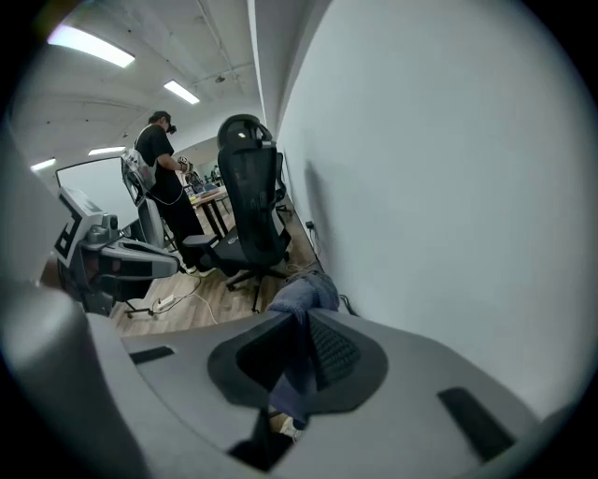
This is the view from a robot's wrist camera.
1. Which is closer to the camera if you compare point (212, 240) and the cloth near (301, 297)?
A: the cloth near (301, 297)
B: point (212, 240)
A
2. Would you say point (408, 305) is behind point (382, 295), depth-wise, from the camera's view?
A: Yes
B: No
B
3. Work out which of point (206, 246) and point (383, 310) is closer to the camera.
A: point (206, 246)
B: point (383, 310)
B
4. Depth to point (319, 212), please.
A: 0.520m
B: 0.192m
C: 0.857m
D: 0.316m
C
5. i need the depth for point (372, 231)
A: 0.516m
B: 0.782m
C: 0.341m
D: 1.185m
C
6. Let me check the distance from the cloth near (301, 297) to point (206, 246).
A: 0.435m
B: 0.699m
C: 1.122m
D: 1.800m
B
